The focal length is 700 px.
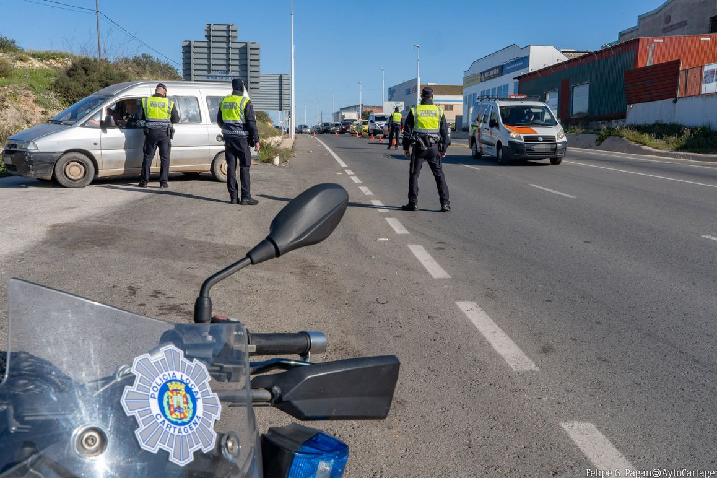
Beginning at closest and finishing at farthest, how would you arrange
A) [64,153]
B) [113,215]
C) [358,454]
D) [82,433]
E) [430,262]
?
[82,433] → [358,454] → [430,262] → [113,215] → [64,153]

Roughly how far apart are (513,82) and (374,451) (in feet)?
215

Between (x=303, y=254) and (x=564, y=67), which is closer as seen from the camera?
(x=303, y=254)

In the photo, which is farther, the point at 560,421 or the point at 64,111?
the point at 64,111

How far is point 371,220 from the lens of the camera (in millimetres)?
10163

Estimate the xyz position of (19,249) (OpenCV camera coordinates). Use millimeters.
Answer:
(-3589, 108, 7443)

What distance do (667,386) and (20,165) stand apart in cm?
1156

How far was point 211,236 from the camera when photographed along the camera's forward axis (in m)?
8.63

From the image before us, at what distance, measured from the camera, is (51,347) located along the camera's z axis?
4.46 feet

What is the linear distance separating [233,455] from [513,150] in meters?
19.7

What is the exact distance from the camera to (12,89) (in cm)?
2865

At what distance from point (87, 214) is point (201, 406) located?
9.24 meters

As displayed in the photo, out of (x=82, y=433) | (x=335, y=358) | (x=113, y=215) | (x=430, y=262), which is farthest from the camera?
(x=113, y=215)

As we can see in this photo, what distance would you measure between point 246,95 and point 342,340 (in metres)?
8.07

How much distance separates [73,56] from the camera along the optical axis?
39038 mm

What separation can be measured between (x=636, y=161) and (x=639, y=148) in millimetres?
7699

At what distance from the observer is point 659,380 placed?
4105 mm

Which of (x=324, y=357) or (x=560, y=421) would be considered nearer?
(x=560, y=421)

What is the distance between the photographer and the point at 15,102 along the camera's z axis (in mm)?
27100

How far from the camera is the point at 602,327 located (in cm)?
512

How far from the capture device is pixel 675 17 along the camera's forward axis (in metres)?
53.7

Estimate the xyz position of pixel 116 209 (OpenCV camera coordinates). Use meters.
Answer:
(-3.60, -0.44, 10.45)

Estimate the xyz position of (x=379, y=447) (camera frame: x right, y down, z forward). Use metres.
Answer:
(0.10, 0.99, 3.33)
